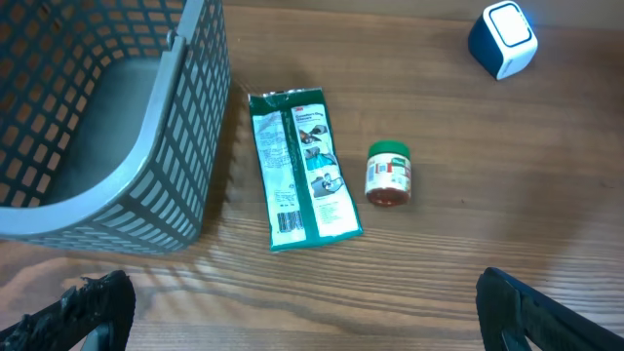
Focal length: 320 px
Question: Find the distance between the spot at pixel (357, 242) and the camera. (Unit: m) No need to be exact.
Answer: 0.48 m.

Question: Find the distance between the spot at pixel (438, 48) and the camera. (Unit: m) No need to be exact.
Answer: 0.67 m.

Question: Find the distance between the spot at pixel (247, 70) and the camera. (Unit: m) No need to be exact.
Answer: 0.62 m.

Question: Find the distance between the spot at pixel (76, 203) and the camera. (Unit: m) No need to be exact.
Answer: 0.19 m.

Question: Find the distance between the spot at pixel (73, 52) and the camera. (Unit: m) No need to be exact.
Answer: 0.51 m.

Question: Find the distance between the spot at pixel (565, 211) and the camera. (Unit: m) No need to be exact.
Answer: 0.51 m.

